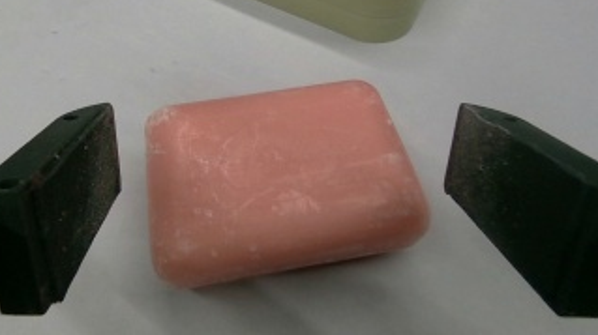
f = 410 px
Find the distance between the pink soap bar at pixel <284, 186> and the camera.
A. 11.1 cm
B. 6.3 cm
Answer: A.
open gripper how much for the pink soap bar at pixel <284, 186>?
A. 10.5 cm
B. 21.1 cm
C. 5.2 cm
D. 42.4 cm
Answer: C.
